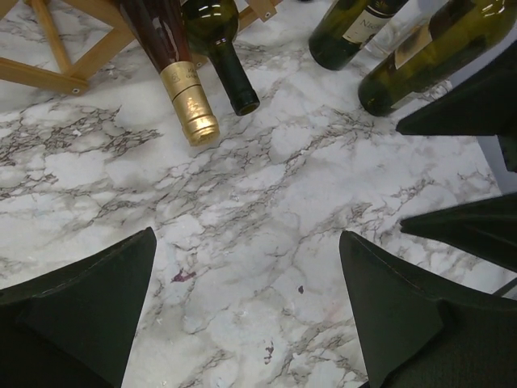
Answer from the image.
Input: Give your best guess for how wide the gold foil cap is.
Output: approximately 26 millimetres
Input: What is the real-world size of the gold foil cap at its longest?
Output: approximately 67 millimetres
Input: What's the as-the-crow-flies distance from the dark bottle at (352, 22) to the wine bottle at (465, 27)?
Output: approximately 132 millimetres
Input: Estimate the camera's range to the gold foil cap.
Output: approximately 250 millimetres
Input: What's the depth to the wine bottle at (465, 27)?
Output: approximately 351 millimetres
